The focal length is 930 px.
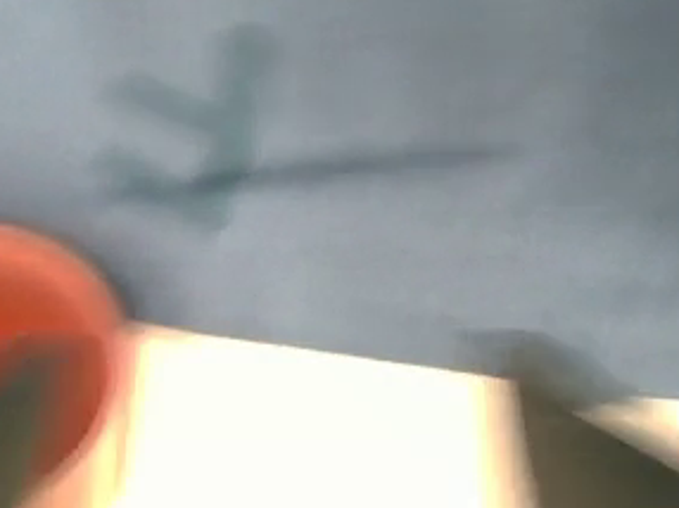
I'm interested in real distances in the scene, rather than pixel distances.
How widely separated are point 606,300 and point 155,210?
4.06 inches

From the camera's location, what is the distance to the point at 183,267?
226 mm

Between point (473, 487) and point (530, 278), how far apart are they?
0.076m

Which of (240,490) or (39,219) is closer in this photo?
(39,219)

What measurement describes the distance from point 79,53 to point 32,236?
0.221 feet

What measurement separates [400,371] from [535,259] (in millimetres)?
52

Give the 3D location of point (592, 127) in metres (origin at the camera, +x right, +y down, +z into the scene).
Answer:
(0.043, -0.022, 0.158)

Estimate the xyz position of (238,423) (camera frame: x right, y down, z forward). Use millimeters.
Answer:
(-29, 48, 263)

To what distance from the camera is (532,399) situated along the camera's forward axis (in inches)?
4.77

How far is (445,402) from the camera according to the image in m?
0.220

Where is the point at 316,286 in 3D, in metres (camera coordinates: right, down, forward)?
(-0.005, 0.007, 0.212)

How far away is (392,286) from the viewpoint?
201mm

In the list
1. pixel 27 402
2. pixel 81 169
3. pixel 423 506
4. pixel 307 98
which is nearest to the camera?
pixel 27 402

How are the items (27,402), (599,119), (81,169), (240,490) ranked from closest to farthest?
(27,402) → (599,119) → (81,169) → (240,490)

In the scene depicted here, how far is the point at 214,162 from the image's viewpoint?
200 mm

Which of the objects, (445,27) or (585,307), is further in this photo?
(585,307)

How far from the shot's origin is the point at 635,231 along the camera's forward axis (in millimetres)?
168

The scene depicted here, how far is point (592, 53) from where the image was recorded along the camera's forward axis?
0.150 meters

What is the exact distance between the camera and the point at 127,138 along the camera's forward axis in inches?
8.13

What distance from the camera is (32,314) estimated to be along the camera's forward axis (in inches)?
9.20

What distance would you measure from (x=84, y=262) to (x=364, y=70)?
0.355ft

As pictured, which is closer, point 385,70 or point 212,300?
point 385,70

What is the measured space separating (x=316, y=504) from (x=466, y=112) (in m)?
0.148
